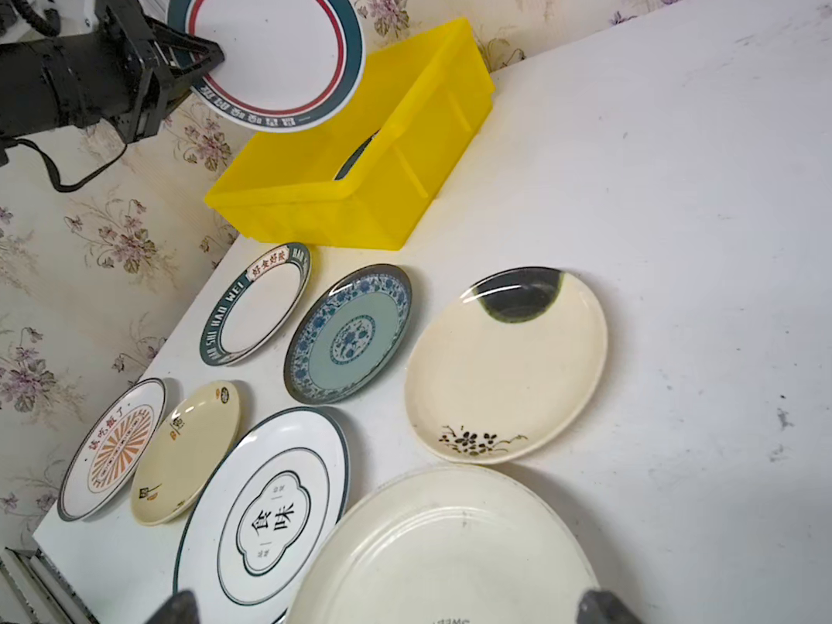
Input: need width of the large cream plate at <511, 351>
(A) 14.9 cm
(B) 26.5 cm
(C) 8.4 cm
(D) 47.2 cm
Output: A
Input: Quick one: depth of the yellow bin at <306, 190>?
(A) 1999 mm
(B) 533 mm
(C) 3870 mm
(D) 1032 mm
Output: B
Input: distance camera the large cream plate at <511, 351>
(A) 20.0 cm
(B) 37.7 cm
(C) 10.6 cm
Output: B
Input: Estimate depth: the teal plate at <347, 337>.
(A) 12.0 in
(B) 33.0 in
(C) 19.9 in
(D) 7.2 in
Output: C
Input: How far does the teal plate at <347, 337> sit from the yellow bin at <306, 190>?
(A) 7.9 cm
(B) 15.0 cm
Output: B
